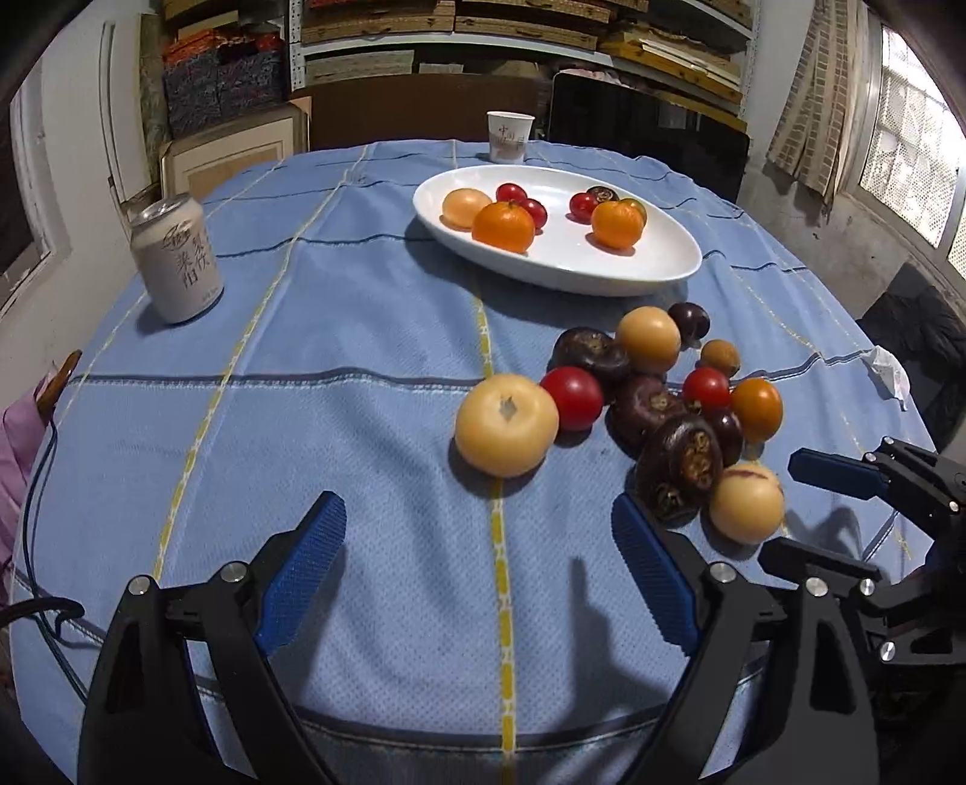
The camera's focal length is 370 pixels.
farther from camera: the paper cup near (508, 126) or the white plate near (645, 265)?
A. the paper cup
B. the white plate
A

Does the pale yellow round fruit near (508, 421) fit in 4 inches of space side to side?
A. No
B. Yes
B

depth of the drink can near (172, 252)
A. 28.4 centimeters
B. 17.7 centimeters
B

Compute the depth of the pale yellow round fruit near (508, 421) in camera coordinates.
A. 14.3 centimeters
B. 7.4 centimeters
A

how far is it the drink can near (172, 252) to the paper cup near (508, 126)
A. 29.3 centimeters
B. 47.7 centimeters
B

